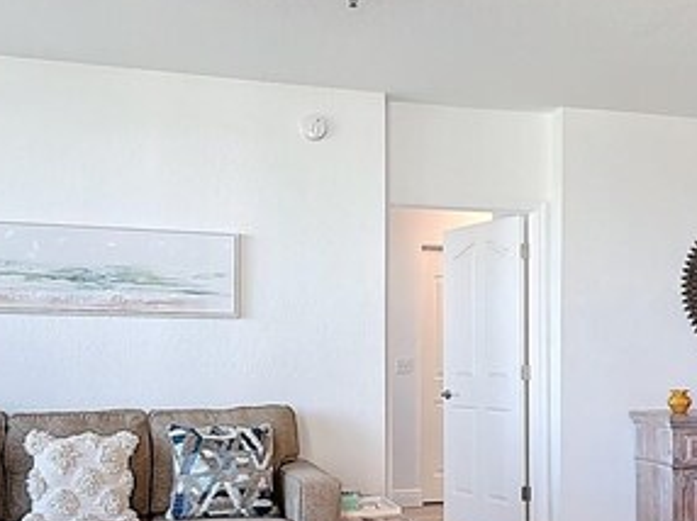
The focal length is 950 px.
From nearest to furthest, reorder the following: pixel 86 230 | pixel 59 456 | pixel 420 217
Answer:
pixel 59 456
pixel 86 230
pixel 420 217

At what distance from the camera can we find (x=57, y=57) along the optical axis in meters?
5.18

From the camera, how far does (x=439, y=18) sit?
4.31 m

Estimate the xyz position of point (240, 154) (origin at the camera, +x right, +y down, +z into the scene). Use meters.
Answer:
(-0.58, -0.57, 5.42)

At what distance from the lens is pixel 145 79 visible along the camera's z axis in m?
5.34

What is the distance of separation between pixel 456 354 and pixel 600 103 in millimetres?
2000

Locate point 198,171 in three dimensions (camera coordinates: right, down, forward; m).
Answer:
(-0.79, -0.47, 5.36)

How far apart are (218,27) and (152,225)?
1204 millimetres

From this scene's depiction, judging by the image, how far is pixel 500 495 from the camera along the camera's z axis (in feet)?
19.7

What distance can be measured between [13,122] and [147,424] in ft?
5.60

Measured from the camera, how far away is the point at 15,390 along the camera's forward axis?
5.04 meters

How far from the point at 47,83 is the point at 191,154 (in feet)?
2.55

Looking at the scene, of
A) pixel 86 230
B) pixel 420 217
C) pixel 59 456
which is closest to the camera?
pixel 59 456

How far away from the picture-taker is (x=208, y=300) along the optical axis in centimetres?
527

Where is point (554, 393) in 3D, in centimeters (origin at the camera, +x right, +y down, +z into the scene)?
(127, 82, 570)

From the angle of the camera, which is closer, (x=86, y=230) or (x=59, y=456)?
(x=59, y=456)

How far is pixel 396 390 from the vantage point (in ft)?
25.2

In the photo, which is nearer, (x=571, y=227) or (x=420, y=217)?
(x=571, y=227)

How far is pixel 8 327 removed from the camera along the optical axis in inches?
200

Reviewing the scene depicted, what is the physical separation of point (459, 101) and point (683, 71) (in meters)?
1.37

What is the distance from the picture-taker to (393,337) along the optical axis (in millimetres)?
7662

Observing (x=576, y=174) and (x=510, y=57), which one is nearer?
(x=510, y=57)

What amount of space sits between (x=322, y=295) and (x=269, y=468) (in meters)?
1.20
